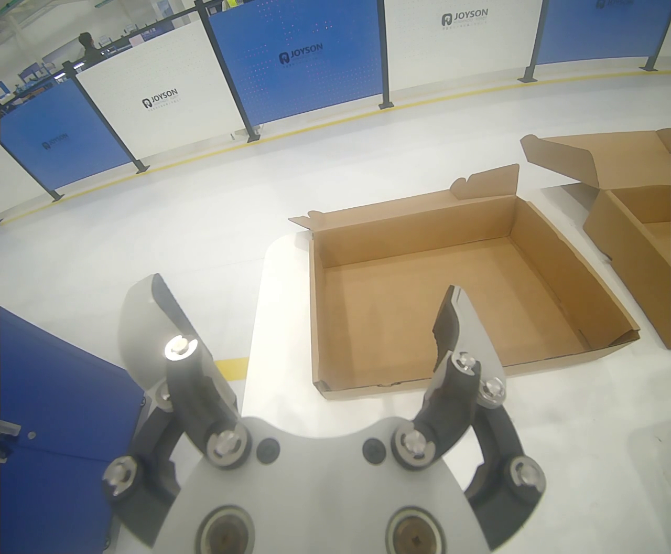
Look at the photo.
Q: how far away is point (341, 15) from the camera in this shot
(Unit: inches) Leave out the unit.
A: 80.6
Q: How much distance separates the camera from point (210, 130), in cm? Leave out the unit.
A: 277.3
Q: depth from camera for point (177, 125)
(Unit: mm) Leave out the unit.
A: 2689
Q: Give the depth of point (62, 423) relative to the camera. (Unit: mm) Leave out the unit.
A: 761
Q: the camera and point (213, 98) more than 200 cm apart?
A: yes
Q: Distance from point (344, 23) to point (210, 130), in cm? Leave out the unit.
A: 171.5
